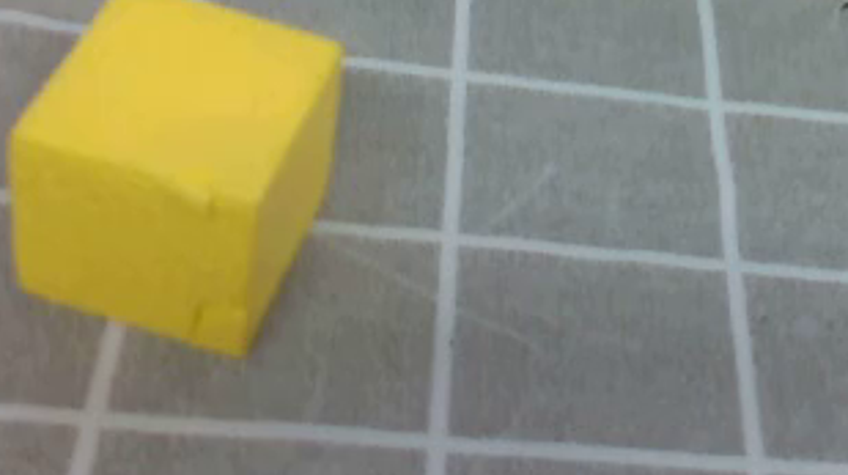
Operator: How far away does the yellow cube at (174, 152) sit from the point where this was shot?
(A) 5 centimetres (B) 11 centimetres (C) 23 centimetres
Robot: (C)
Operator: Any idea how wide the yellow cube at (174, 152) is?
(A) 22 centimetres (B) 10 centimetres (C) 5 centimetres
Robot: (C)
